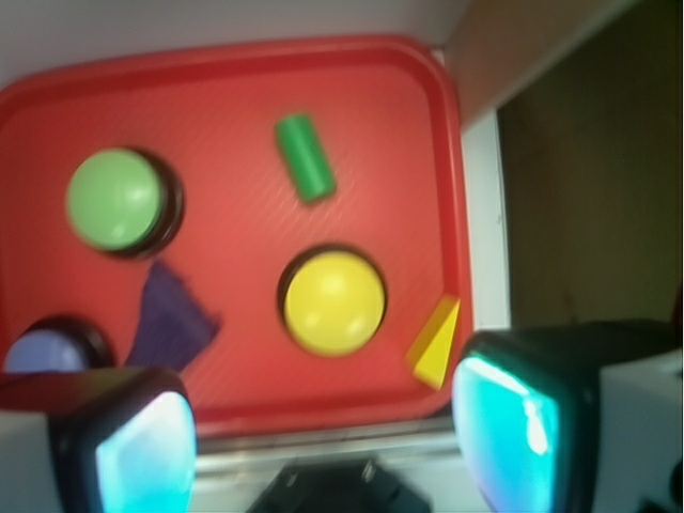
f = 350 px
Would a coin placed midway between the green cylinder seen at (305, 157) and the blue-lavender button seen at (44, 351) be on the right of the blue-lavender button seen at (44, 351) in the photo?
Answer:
Yes.
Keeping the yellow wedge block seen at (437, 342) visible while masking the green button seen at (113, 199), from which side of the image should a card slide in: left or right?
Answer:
Left.
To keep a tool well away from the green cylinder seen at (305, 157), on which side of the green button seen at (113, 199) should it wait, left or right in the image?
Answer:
Left.
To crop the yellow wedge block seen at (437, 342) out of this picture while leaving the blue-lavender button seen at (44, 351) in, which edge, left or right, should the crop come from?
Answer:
Right.
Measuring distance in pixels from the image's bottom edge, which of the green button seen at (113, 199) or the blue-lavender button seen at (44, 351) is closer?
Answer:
The blue-lavender button.
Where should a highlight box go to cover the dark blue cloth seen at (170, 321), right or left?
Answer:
Left.
